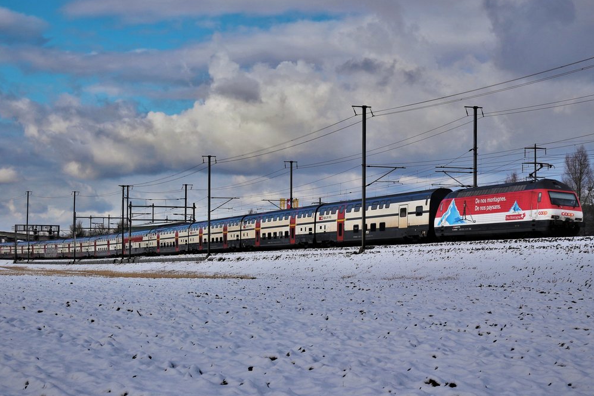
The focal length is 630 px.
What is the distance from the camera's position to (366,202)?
53445 mm

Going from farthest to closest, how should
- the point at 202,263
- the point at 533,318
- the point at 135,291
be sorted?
the point at 202,263 → the point at 135,291 → the point at 533,318

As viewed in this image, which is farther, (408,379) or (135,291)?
(135,291)

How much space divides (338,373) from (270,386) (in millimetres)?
1443

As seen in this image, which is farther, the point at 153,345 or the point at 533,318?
the point at 533,318

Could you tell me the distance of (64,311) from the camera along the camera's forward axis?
54.2ft

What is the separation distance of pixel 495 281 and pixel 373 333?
17436 mm

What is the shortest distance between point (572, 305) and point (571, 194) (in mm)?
23699

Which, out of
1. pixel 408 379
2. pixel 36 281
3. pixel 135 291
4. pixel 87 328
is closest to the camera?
pixel 408 379

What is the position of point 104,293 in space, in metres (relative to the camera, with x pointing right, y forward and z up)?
(-6.72, 22.08, -3.33)

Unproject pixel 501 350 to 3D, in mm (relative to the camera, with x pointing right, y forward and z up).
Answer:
(4335, 13339, -3242)

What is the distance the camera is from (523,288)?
24922 millimetres

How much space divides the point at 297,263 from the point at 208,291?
963 inches

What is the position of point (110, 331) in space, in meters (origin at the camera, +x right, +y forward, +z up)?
(-4.18, 14.13, -2.99)

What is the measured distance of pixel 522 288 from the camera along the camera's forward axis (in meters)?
24.9

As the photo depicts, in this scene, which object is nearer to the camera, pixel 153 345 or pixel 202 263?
pixel 153 345

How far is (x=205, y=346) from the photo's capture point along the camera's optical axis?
13108 millimetres

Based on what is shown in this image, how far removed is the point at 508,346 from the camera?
45.1 feet

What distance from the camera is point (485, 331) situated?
596 inches

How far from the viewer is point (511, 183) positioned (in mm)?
42125

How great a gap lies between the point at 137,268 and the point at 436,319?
170ft

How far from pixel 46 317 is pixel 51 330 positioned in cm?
162

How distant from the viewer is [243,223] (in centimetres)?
7122
